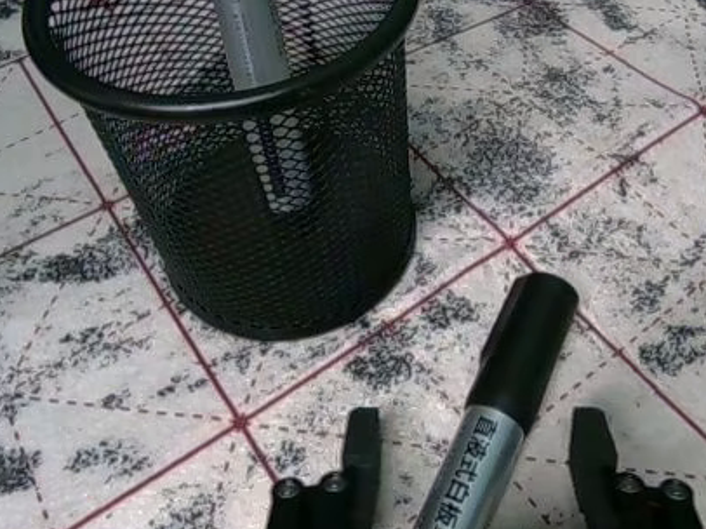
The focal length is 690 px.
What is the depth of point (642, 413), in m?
0.197
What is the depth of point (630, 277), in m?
0.225
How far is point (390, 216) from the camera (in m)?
0.204
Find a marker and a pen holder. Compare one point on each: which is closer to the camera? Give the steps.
Marker: pixel (524, 347), depth ~ 19.2 cm
Pen holder: pixel (268, 190), depth ~ 16.1 cm
Depths: 16.1 < 19.2
Closer to the camera: pen holder
